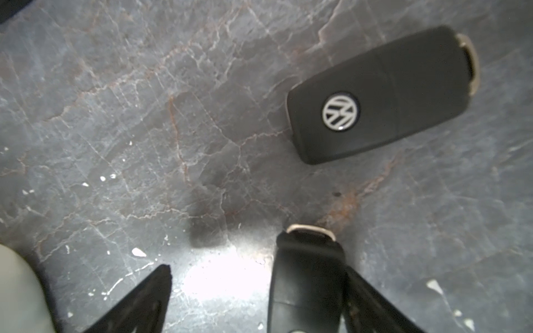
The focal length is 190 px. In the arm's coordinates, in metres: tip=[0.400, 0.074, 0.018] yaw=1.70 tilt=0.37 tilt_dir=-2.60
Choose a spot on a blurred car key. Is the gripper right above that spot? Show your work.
Blurred car key: at (309, 283)
Spot straight below the gripper: (259, 262)
Gap right in the image ≈ 0.023 m
Gap up in the image ≈ 0.008 m (as if seen from straight overhead; perspective puts the point's pixel below the landing spot)
Image right, in the arm's axes = (cos(yaw), sin(yaw)) = (cos(1.70), sin(1.70)) = (-0.129, 0.992)
Image up, in the arm's axes = (-sin(yaw), cos(yaw)) = (-0.992, -0.129)
Move = gap right · image right + gap up · image up = 0.023 · (-0.129, 0.992) + 0.008 · (-0.992, -0.129) = (-0.011, 0.022) m
Target = tip + move = (0.400, 0.074) + (-0.011, 0.022) = (0.389, 0.096) m
Distance to move = √((-0.011)² + 0.022²) = 0.025 m
Lined up (within 0.02 m)? 0.025 ≥ 0.02, so no
